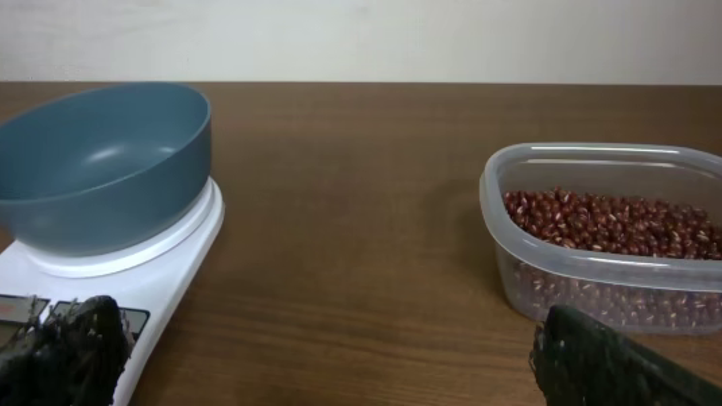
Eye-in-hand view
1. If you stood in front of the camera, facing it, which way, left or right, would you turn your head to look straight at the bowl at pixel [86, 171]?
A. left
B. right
B. right
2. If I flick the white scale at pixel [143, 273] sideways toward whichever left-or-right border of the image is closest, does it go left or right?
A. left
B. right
A. left
